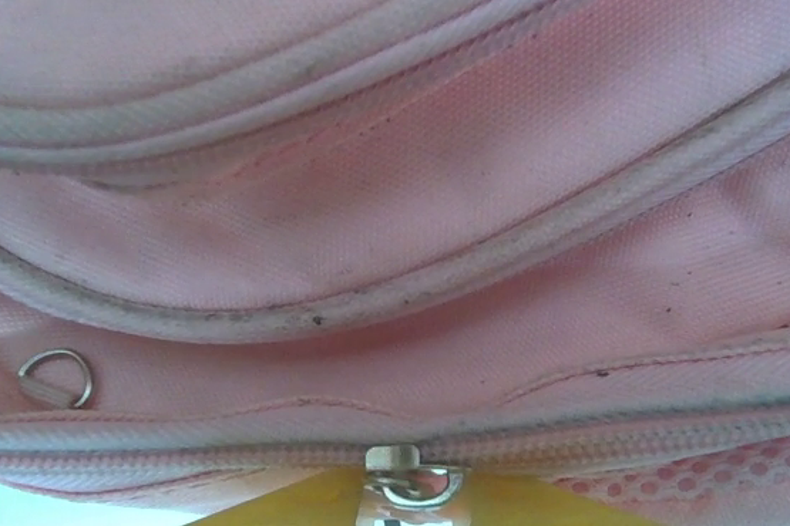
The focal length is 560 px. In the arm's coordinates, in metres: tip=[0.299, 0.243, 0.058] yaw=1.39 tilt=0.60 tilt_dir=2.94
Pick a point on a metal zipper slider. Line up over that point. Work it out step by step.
Metal zipper slider: at (413, 485)
Spot straight below the gripper: (414, 491)
Offset right in the image ≈ 0.000 m
Offset up in the image ≈ 0.004 m
Image right, in the arm's axes = (cos(yaw), sin(yaw)) = (cos(1.39), sin(1.39)) = (0.180, 0.984)
Image up, in the arm's axes = (-sin(yaw), cos(yaw)) = (-0.984, 0.180)
Move = offset right × image right + offset up × image up = 0.000 × (0.180, 0.984) + 0.004 × (-0.984, 0.180) = (-0.004, 0.001) m
Target = tip + move = (0.299, 0.243) + (-0.004, 0.001) = (0.295, 0.244) m
Length of the move = √((-0.004)² + 0.001²) = 0.004 m
Lined up before the move (within 0.02 m)? 0.004 < 0.02, so yes
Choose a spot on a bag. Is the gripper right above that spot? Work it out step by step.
Bag: at (496, 204)
Spot straight below the gripper: (414, 491)
Offset right in the image ≈ 0.011 m
Offset up in the image ≈ 0.043 m
Image right, in the arm's axes = (cos(yaw), sin(yaw)) = (cos(1.39), sin(1.39)) = (0.180, 0.984)
Image up, in the arm's axes = (-sin(yaw), cos(yaw)) = (-0.984, 0.180)
Move = offset right × image right + offset up × image up = 0.011 × (0.180, 0.984) + 0.043 × (-0.984, 0.180) = (-0.040, 0.019) m
Target = tip + move = (0.299, 0.243) + (-0.040, 0.019) = (0.259, 0.262) m
Length of the move = √((-0.040)² + 0.019²) = 0.044 m
Lined up (within 0.02 m)? 0.044 ≥ 0.02, so no
